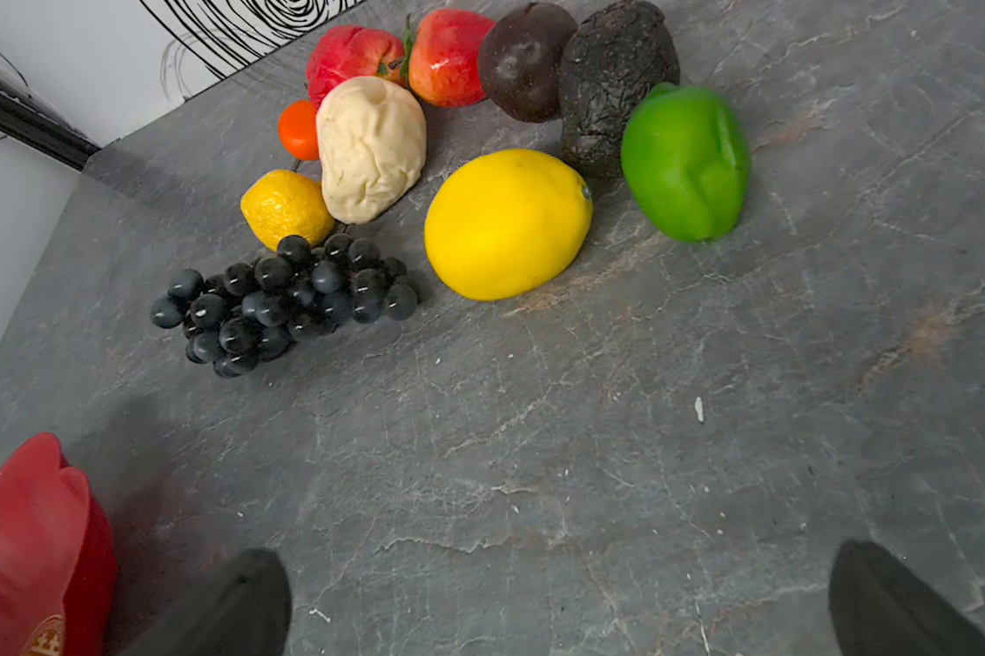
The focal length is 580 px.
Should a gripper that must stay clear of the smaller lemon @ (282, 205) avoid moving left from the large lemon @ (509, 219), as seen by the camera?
Yes.
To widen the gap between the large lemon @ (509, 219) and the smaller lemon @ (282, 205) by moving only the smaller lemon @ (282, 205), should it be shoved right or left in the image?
Left.
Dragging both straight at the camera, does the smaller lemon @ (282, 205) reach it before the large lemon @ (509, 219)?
No.
